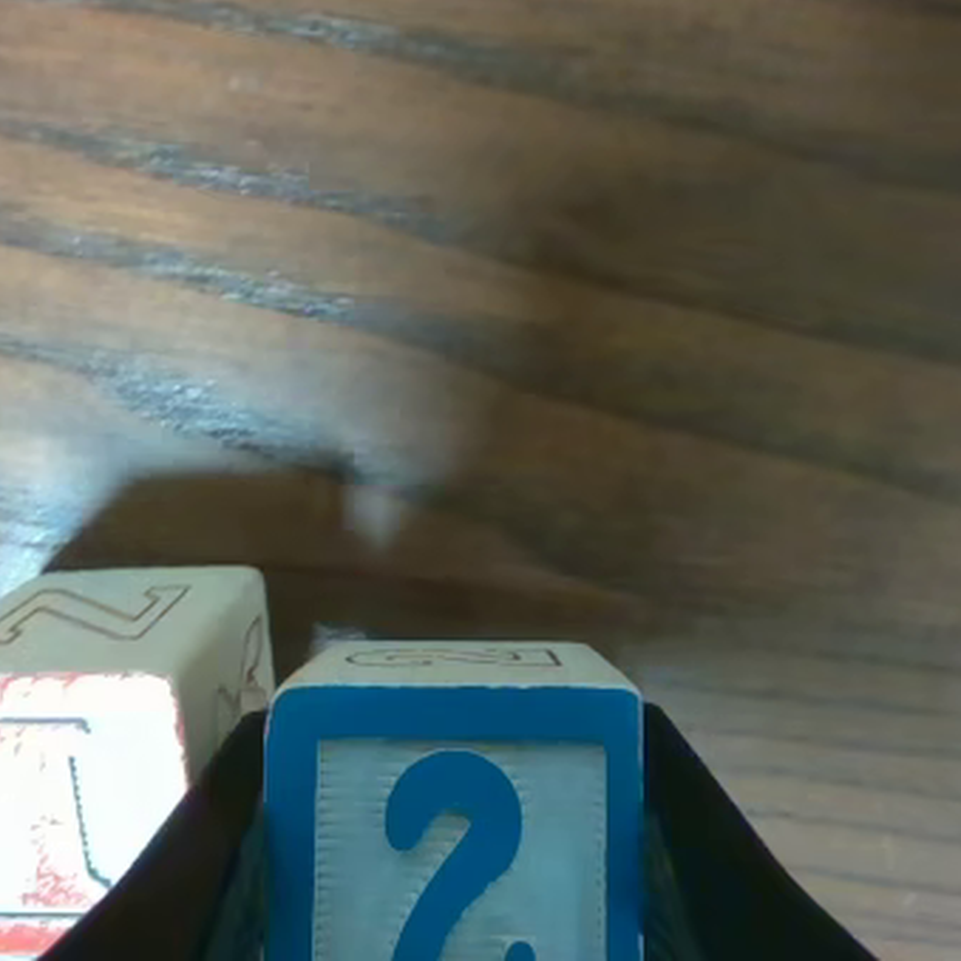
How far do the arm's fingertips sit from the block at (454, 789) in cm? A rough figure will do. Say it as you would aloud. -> Two centimetres
